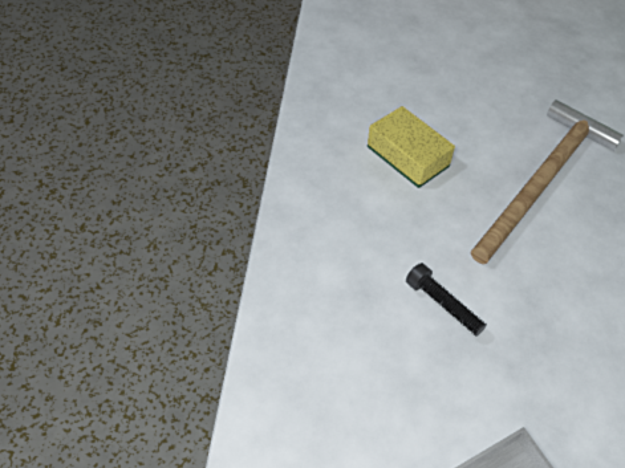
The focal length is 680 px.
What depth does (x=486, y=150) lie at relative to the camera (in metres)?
0.930

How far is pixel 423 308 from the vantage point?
30.36 inches

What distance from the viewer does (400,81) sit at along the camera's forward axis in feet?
3.323

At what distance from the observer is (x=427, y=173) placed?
870mm

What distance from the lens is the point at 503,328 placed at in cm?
75.6
